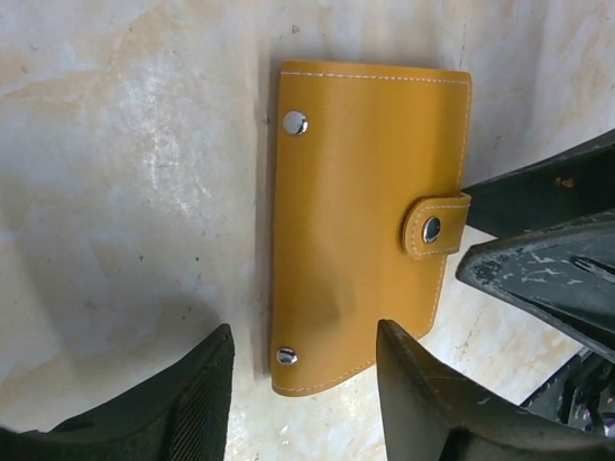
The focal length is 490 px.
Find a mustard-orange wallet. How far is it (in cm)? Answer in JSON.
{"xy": [370, 202], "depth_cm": 15.2}
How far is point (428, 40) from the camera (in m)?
0.17
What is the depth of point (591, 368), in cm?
38.7
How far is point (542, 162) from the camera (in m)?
0.19
